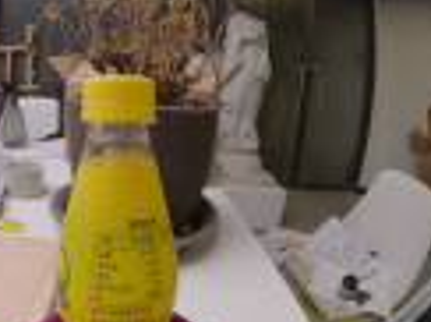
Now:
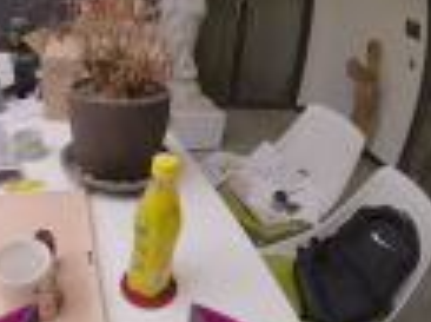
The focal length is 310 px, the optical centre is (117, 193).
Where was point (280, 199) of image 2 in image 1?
[349, 287]
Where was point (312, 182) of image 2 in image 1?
[383, 264]
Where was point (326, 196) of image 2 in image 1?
[400, 281]
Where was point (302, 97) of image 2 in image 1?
[364, 177]
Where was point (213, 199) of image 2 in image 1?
[271, 280]
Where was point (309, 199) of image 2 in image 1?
[380, 286]
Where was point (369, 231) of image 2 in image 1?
out of view
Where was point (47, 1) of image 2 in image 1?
hidden
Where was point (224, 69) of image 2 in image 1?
[287, 145]
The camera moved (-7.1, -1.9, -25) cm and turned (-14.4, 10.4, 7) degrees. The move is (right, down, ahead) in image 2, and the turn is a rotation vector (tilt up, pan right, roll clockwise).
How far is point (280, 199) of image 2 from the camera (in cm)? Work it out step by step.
Match in image 1: (349, 287)
Lens distortion: too large to triangulate
Depth ≈ 105.5 cm
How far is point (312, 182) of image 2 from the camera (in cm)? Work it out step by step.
Match in image 1: (383, 264)
Lens distortion: too large to triangulate
Depth ≈ 119.3 cm
